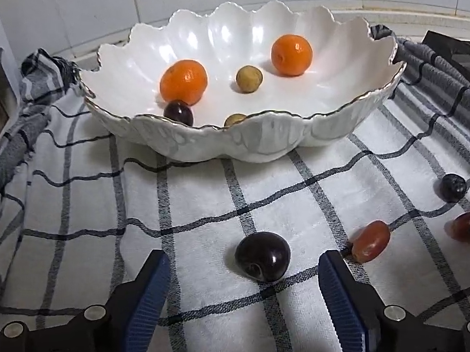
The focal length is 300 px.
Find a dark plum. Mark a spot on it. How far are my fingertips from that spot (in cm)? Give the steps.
Where the fingertips would meet: pixel (243, 256), depth ~ 13.1 cm
Dark plum: pixel (262, 257), depth ~ 14.7 cm
Ahead = object depth - fingertip depth = 14.7 - 13.1 = 1.6 cm
Right of the fingertips ~ 1.0 cm
Down from the fingertips ~ 0.5 cm
Distance = sqrt(ahead**2 + right**2 + down**2) = sqrt(1.6**2 + 1.0**2 + 0.5**2) = 2.0 cm
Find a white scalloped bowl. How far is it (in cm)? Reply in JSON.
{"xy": [345, 121], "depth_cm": 17.0}
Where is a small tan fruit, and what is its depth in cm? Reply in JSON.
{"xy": [249, 79], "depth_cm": 27.4}
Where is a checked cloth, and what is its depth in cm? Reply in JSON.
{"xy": [199, 334], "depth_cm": 13.8}
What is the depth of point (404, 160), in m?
0.21
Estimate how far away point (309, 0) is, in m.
0.38
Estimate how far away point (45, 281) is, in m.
0.16
